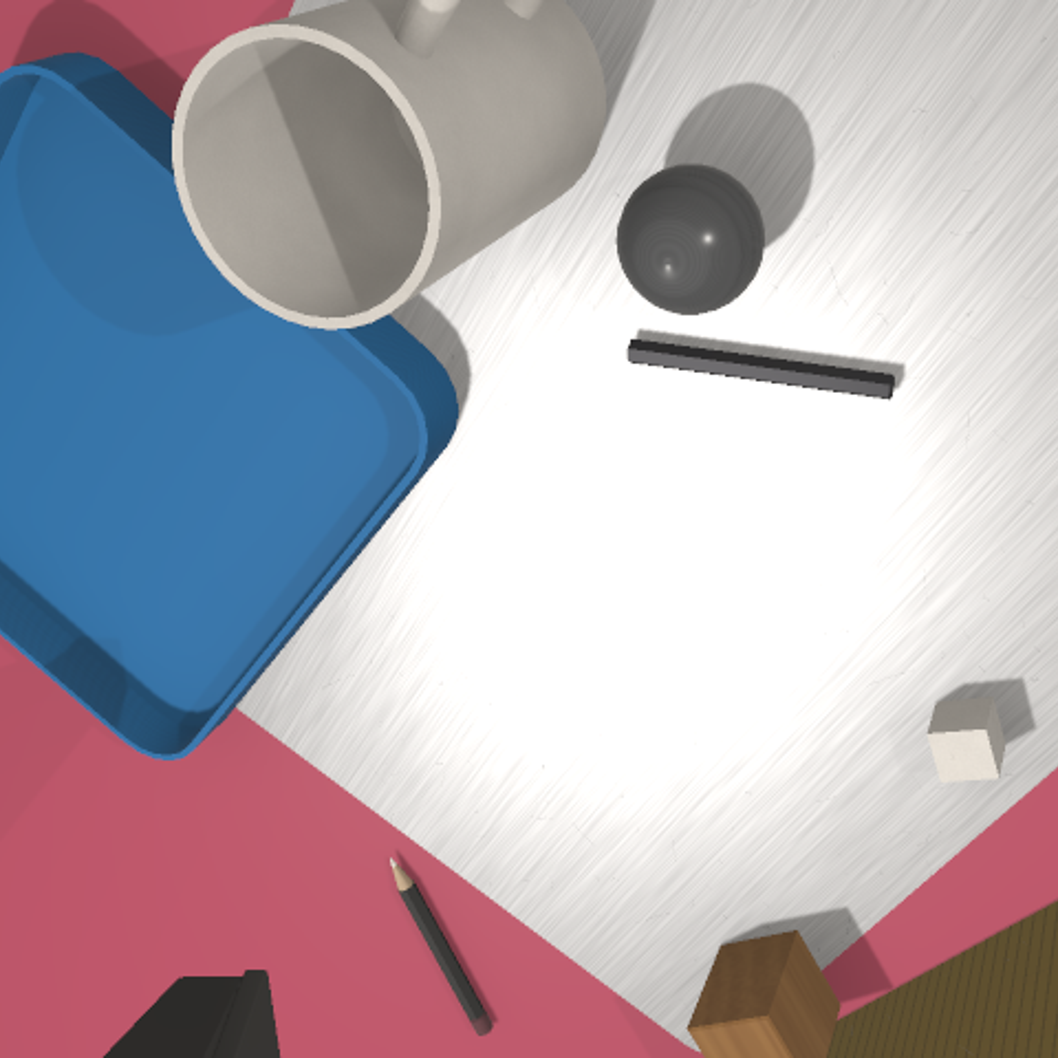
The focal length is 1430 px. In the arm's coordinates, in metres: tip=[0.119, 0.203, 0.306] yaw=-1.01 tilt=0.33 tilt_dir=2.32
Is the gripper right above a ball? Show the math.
Ball: pixel (691, 239)
Where the gripper would land: (1049, 193)
Gap right in the image ≈ -0.091 m
Gap up in the image ≈ -0.009 m
Image right, in the arm's axes = (cos(yaw), sin(yaw)) = (cos(-1.01), sin(-1.01)) = (0.532, -0.847)
Image up, in the arm's axes = (-sin(yaw), cos(yaw)) = (0.847, 0.532)
Move = gap right × image right + gap up × image up = -0.091 × (0.532, -0.847) + (-0.009) × (0.847, 0.532) = (-0.056, 0.072) m
New position = tip + move = (0.119, 0.203) + (-0.056, 0.072) = (0.063, 0.275) m
Length of the move = √((-0.056)² + 0.072²) = 0.091 m
Lined up (within 0.02 m)? 0.091 ≥ 0.02, so no
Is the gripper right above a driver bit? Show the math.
Driver bit: pixel (761, 369)
Where the gripper would land: (1049, 193)
Gap right in the image ≈ -0.079 m
Gap up in the image ≈ -0.058 m
Image right, in the arm's axes = (cos(yaw), sin(yaw)) = (cos(-1.01), sin(-1.01)) = (0.532, -0.847)
Image up, in the arm's axes = (-sin(yaw), cos(yaw)) = (0.847, 0.532)
Move = gap right × image right + gap up × image up = -0.079 × (0.532, -0.847) + (-0.058) × (0.847, 0.532) = (-0.091, 0.036) m
New position = tip + move = (0.119, 0.203) + (-0.091, 0.036) = (0.028, 0.239) m
Length of the move = √((-0.091)² + 0.036²) = 0.098 m
Lined up (within 0.02 m)? 0.098 ≥ 0.02, so no
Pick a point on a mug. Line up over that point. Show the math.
Mug: pixel (347, 162)
Where the gripper would land: (1049, 193)
Gap right in the image ≈ -0.198 m
Gap up in the image ≈ 0.005 m
Image right, in the arm's axes = (cos(yaw), sin(yaw)) = (cos(-1.01), sin(-1.01)) = (0.532, -0.847)
Image up, in the arm's axes = (-sin(yaw), cos(yaw)) = (0.847, 0.532)
Move = gap right × image right + gap up × image up = -0.198 × (0.532, -0.847) + 0.005 × (0.847, 0.532) = (-0.101, 0.170) m
New position = tip + move = (0.119, 0.203) + (-0.101, 0.170) = (0.018, 0.373) m
Length of the move = √((-0.101)² + 0.170²) = 0.198 m
Lined up to begin with (within 0.02 m)? 0.198 ≥ 0.02, so no
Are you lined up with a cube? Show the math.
Cube: pixel (966, 739)
Where the gripper would land: (1049, 193)
Gap right in the image ≈ -0.004 m
Gap up in the image ≈ -0.172 m
Image right, in the arm's axes = (cos(yaw), sin(yaw)) = (cos(-1.01), sin(-1.01)) = (0.532, -0.847)
Image up, in the arm's axes = (-sin(yaw), cos(yaw)) = (0.847, 0.532)
Move = gap right × image right + gap up × image up = -0.004 × (0.532, -0.847) + (-0.172) × (0.847, 0.532) = (-0.148, -0.088) m
New position = tip + move = (0.119, 0.203) + (-0.148, -0.088) = (-0.029, 0.115) m
Length of the move = √((-0.148)² + (-0.088)²) = 0.172 m
Lined up (within 0.02 m)? 0.172 ≥ 0.02, so no
